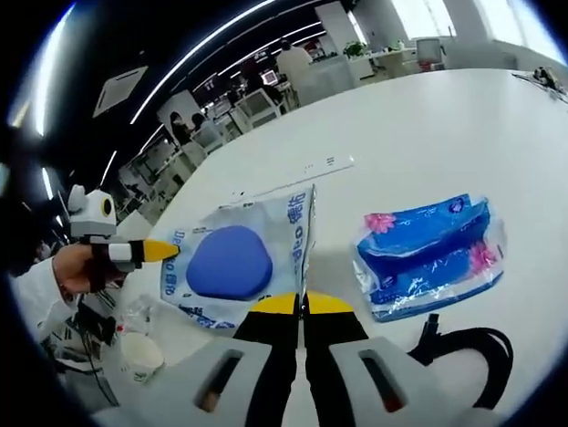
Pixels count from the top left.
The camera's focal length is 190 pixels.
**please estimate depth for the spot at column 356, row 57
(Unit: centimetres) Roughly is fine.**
219 centimetres

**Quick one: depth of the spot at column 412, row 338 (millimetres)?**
99 millimetres

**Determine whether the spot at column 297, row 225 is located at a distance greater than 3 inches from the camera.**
yes

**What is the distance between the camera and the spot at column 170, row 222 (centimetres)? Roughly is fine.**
56 centimetres

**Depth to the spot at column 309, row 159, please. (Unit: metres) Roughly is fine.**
0.38 metres

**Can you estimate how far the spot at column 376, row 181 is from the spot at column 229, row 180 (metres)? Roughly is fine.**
0.41 metres

